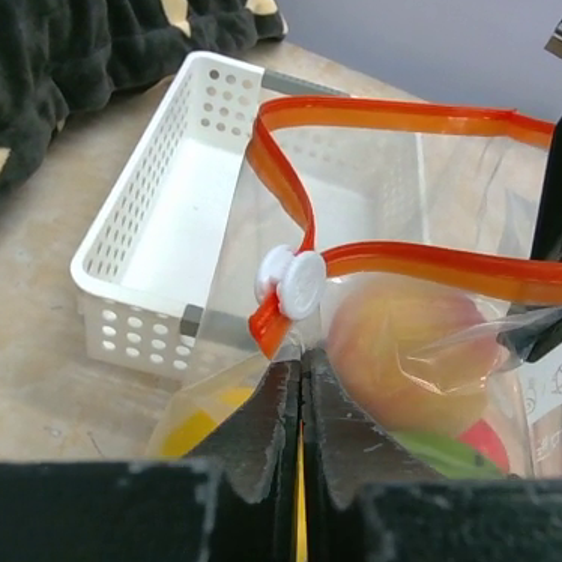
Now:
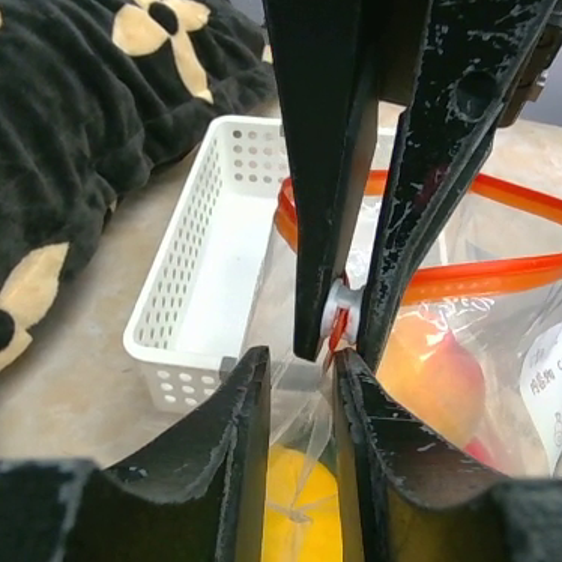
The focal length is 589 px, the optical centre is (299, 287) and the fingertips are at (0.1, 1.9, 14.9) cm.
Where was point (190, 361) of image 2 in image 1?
[146, 303]
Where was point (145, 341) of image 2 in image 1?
[93, 274]
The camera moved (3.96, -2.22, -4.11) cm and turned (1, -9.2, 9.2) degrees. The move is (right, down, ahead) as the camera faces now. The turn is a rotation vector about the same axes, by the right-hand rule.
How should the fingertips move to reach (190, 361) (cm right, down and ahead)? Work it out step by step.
Same point in image 1: (146, 303)
Lens distortion: small
Without the rotation = (146, 303) rotated by (-1, 9.2, -9.2) degrees = (248, 329)
Disparity in x = 248 - 190 = 58 px
Pixels from centre = 248 - 299 = -51 px
Depth = (focal length × move right - pixels from centre × move ahead) / disparity = (589 × 3.96 - (-51) × (-4.11)) / 58 = (2332.44 - 209.61) / 58 = 2122.83 / 58 = 36.6 cm
Right of the camera = (x - centre x) × depth / focal length = (190 - 299) × 36.6 / 589 = -6.8 cm
Down from the camera = (y - centre y) × depth / focal length = (361 - 287) × 36.6 / 589 = 4.6 cm
Offset = (right, down, depth) - fingertips = (-6.8, 4.6, 36.6) - (0.1, 1.9, 14.9) = (-6.9, 2.7, 21.7) cm
Between the fingers? no
